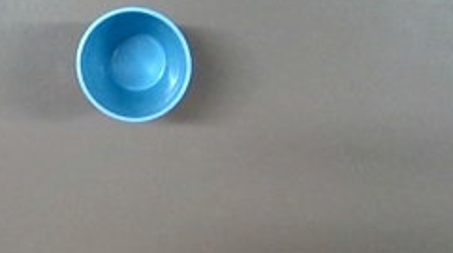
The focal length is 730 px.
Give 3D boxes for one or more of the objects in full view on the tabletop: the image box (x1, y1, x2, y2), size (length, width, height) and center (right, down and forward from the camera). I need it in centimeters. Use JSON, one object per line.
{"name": "blue cup", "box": [75, 7, 192, 122], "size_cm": [8.6, 8.3, 4.2], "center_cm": [-7.3, -4.9, 57.9]}

